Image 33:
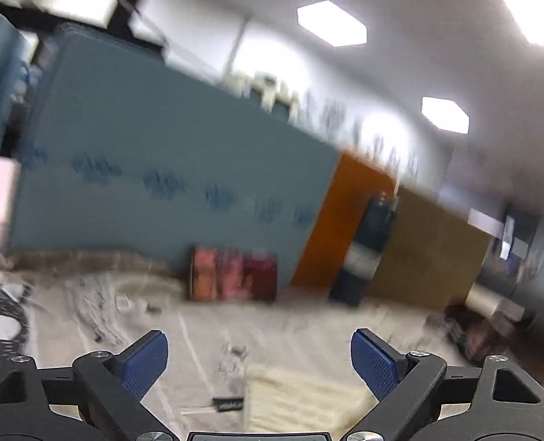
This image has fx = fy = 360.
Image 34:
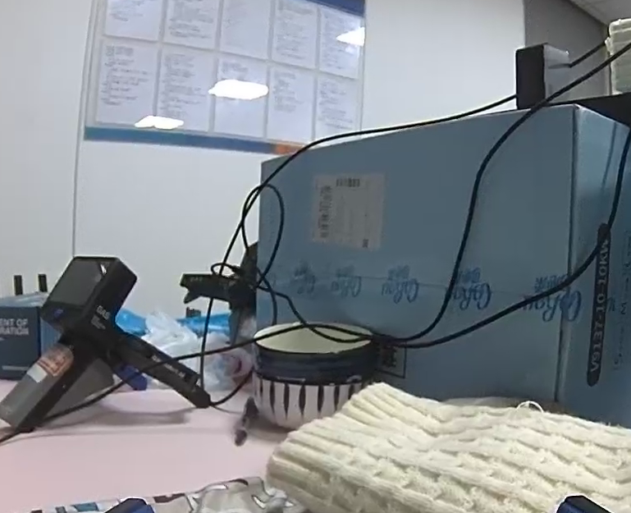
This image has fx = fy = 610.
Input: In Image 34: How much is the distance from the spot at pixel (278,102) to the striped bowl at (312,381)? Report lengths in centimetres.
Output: 197.3 cm
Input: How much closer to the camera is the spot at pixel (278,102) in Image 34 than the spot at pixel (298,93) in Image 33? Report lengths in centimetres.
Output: 156.3 cm
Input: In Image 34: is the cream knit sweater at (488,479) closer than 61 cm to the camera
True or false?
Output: True
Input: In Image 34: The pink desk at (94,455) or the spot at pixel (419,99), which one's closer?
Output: The pink desk at (94,455)
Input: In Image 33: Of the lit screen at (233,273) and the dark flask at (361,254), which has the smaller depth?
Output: The lit screen
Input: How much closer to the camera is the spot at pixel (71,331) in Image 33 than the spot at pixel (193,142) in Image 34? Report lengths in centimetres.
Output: 191.8 cm
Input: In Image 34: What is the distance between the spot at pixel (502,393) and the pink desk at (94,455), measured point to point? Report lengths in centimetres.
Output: 32.2 cm
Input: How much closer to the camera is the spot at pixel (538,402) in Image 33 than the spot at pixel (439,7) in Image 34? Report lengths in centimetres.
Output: 265.7 cm
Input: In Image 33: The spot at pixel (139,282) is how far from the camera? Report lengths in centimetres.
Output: 36.9 cm
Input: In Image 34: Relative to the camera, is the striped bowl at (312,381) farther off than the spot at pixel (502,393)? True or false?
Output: True
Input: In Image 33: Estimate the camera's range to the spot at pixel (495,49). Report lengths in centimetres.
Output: 224.5 cm
